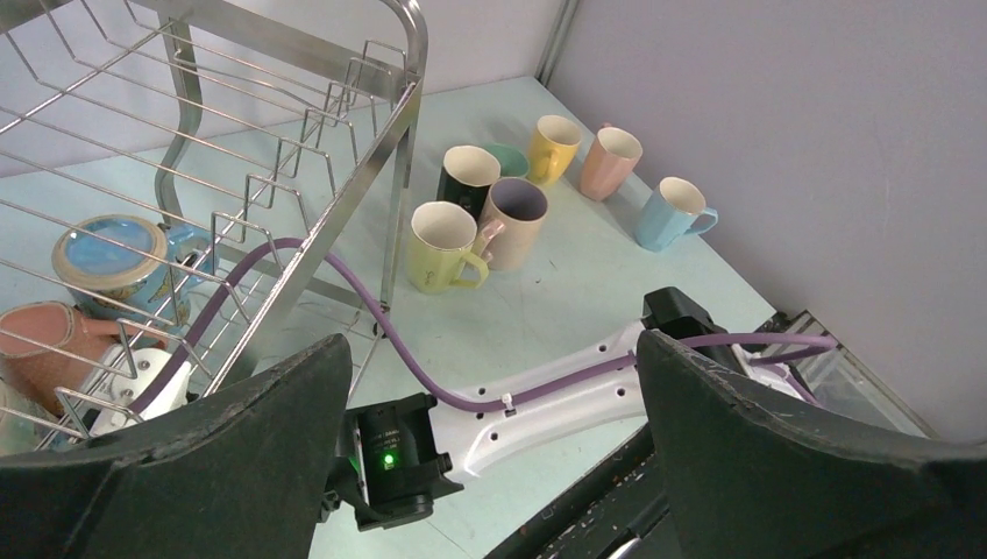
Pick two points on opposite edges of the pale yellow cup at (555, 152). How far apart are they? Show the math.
True size ≈ 7.8 cm
Edges: (529, 144), (573, 159)
Size in pixels = √((573 - 529)² + (159 - 144)²) = 46 px
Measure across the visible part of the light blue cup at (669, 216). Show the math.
True size ≈ 12.5 cm
Edges: (638, 242), (700, 193)
Size in pixels = √((700 - 638)² + (242 - 193)²) = 79 px
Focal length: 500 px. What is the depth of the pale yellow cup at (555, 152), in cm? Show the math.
Depth = focal length × true size / size in pixels = 500 × 7.8 / 46 = 84.8 cm
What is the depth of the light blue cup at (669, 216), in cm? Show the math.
Depth = focal length × true size / size in pixels = 500 × 12.5 / 79 = 79.1 cm
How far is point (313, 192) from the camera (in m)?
0.75
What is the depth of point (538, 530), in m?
0.55
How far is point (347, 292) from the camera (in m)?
0.59
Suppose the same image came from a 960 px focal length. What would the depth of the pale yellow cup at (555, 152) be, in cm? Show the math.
Depth = focal length × true size / size in pixels = 960 × 7.8 / 46 = 162.8 cm
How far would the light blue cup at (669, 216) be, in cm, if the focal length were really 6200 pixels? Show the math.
Depth = focal length × true size / size in pixels = 6200 × 12.5 / 79 = 981.0 cm
